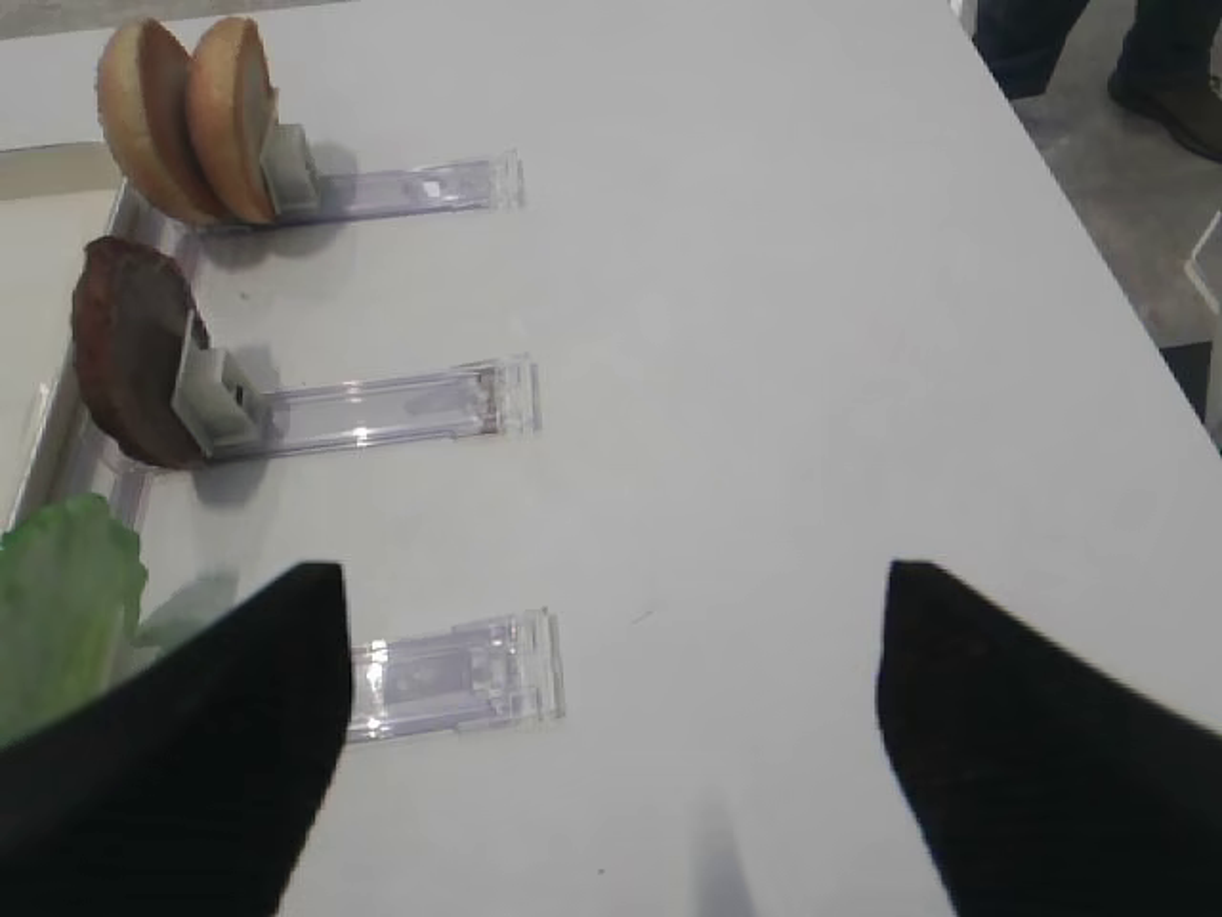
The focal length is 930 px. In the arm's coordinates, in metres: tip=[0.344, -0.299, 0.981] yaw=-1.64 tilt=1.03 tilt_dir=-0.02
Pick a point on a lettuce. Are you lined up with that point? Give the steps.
Lettuce: pixel (60, 591)
Where the gripper would land, going straight down: (656, 905)
Error right in the image ~ -0.160 m
Error up in the image ~ 0.067 m
Image right, in the arm's axes = (cos(yaw), sin(yaw)) = (cos(-1.64), sin(-1.64)) = (-0.069, -0.998)
Image up, in the arm's axes = (-sin(yaw), cos(yaw)) = (0.998, -0.069)
Move = error right * image right + error up * image up = -0.160 * (-0.069, -0.998) + 0.067 * (0.998, -0.069) = (0.078, 0.155) m
New position = tip + move = (0.344, -0.299) + (0.078, 0.155) = (0.422, -0.144) m
Length of the move = sqrt(0.078**2 + 0.155**2) = 0.174 m
Lined up (within 0.02 m)? 0.174 >= 0.02, so no
